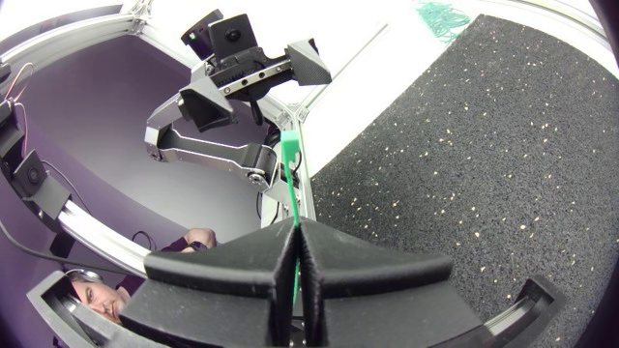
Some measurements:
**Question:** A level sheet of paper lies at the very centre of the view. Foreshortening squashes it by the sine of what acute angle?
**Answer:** Approximately 29 degrees.

